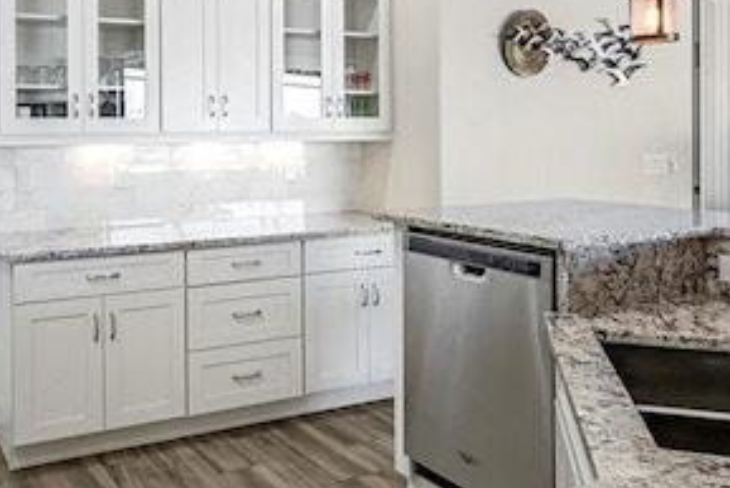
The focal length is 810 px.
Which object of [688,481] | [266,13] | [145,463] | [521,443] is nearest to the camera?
[688,481]

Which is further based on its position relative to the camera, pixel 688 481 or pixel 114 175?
pixel 114 175

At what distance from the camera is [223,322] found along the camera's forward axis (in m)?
3.61

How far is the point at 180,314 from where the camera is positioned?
349 cm

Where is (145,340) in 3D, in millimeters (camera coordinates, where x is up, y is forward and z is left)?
(-408, 3398, 940)

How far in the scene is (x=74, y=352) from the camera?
322cm

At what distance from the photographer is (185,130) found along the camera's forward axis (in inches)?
148

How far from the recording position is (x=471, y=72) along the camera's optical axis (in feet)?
13.6

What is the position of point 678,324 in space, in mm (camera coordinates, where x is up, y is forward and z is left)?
(-183, 2211, -744)

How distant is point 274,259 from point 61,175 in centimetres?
109

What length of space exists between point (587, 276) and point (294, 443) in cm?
174

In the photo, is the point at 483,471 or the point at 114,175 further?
the point at 114,175

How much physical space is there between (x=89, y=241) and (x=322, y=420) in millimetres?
1401

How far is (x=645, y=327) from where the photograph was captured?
220cm

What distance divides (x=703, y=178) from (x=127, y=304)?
13.5 ft

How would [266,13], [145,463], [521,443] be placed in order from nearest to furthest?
[521,443], [145,463], [266,13]

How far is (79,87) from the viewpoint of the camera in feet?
11.2

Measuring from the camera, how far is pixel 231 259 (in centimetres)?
359

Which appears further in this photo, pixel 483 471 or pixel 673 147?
pixel 673 147

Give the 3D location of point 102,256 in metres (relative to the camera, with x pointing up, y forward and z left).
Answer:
(-0.06, 3.22, 1.08)

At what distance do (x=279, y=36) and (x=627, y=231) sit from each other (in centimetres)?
215

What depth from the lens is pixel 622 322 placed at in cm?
225

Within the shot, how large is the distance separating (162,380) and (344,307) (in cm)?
98
